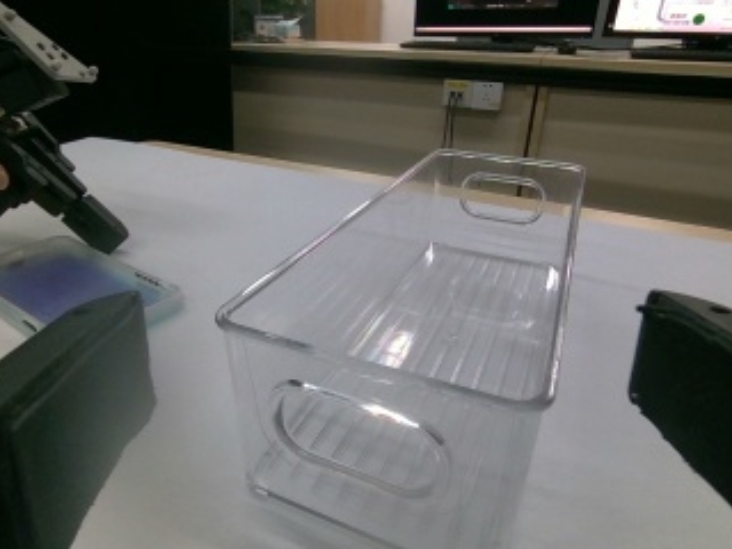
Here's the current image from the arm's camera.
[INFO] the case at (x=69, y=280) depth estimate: 31.5cm.
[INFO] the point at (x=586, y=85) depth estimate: 103.4cm.
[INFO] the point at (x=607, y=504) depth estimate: 18.8cm.
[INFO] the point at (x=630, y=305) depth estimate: 31.6cm.
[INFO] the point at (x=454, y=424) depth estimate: 12.9cm.
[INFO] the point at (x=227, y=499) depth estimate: 18.2cm.
